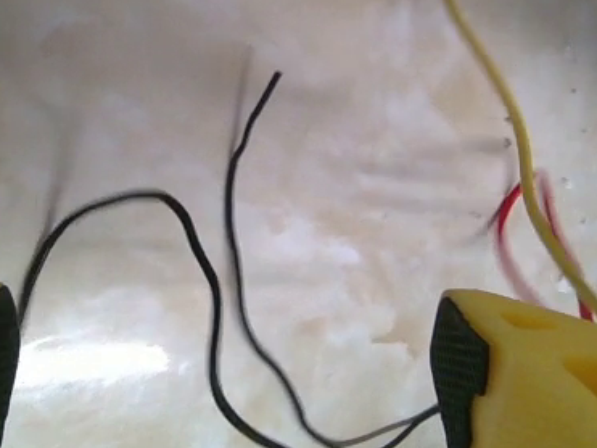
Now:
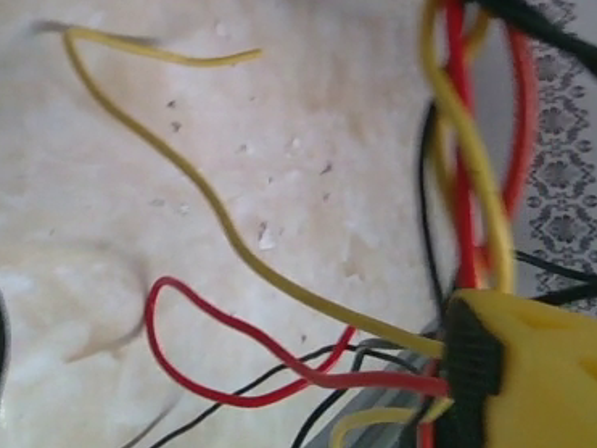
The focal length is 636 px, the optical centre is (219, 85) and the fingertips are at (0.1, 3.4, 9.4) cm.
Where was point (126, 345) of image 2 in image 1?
[421, 344]
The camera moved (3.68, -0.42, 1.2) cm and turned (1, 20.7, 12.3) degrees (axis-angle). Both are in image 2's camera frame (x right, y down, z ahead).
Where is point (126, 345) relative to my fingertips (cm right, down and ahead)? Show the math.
In image 1: (421, 344)
Lens distortion: small
Corrected for the turn = (421, 344) rotated by (-1, -20.7, -12.3) degrees = (235, 319)
Shift in x = 235 - 126 = 109 px
Pixels from centre = 235 - 219 = 16 px
Depth = (focal length · move right - pixels from centre · move ahead) / shift = (636 · 3.68 - 16 · 1.2) / 109 = (2340.48 - 19.2) / 109 = 2321.28 / 109 = 21.3 cm
Right of the camera = (x - centre x) · depth / focal length = (126 - 219) · 21.3 / 636 = -3.1 cm
Down from the camera = (y - centre y) · depth / focal length = (345 - 85) · 21.3 / 636 = 8.7 cm
Offset = (right, down, depth) - fingertips = (-3.1, 8.7, 21.3) - (0.1, 3.4, 9.4) = (-3.2, 5.3, 11.9) cm
Between the fingers? no
